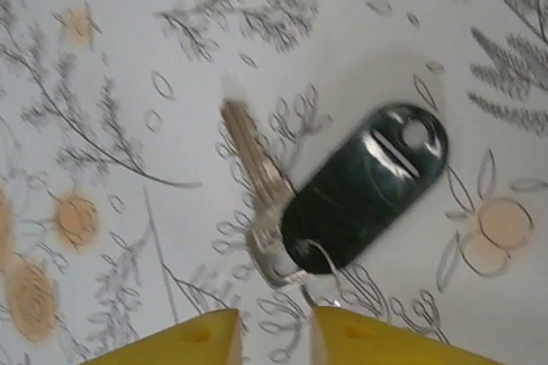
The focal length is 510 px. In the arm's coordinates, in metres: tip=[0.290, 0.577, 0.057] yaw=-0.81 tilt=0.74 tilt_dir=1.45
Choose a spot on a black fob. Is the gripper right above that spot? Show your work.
Black fob: pixel (365, 181)
Spot straight below the gripper: (350, 297)
Error right in the picture ≈ 0.007 m
Error up in the picture ≈ 0.028 m
Picture right, in the arm's axes = (cos(yaw), sin(yaw)) = (cos(-0.81), sin(-0.81)) = (0.689, -0.724)
Picture up, in the arm's axes = (-sin(yaw), cos(yaw)) = (0.724, 0.689)
Move = error right × picture right + error up × picture up = 0.007 × (0.689, -0.724) + 0.028 × (0.724, 0.689) = (0.025, 0.014) m
New position = tip + move = (0.290, 0.577) + (0.025, 0.014) = (0.315, 0.591) m
Length of the move = √(0.025² + 0.014²) = 0.029 m
Lined up (within 0.02 m)? 0.029 ≥ 0.02, so no
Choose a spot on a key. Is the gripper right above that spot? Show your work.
Key: pixel (247, 168)
Spot straight below the gripper: (350, 297)
Error right in the picture ≈ -0.027 m
Error up in the picture ≈ 0.033 m
Picture right, in the arm's axes = (cos(yaw), sin(yaw)) = (cos(-0.81), sin(-0.81)) = (0.689, -0.724)
Picture up, in the arm's axes = (-sin(yaw), cos(yaw)) = (0.724, 0.689)
Move = error right × picture right + error up × picture up = -0.027 × (0.689, -0.724) + 0.033 × (0.724, 0.689) = (0.005, 0.042) m
New position = tip + move = (0.290, 0.577) + (0.005, 0.042) = (0.295, 0.619) m
Length of the move = √(0.005² + 0.042²) = 0.042 m
Lined up (within 0.02 m)? 0.042 ≥ 0.02, so no
